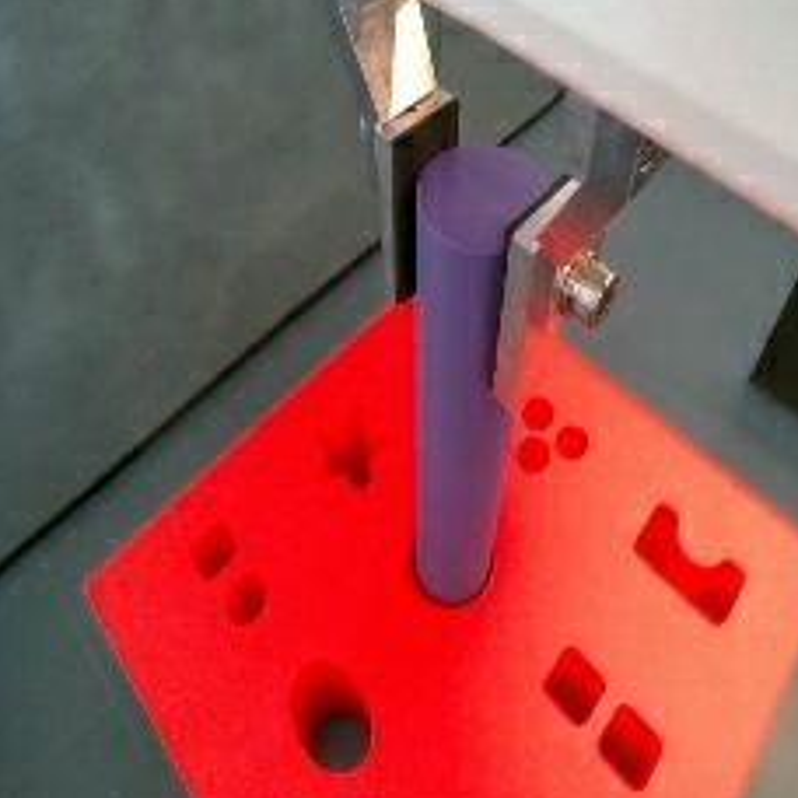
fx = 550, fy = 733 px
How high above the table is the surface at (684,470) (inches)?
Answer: Measured up from the table, the surface at (684,470) is at 2.0 inches.
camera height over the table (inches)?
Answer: The camera is 10.3 inches above the table.
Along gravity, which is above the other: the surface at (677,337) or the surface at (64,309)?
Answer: Of the surface at (677,337) and the surface at (64,309), the surface at (64,309) is higher.
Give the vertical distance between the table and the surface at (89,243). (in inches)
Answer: Relative to the table, the height of the surface at (89,243) is 2.8 inches.
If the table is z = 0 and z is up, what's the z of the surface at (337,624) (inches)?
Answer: Relative to the table, the height of the surface at (337,624) is 1.9 inches.
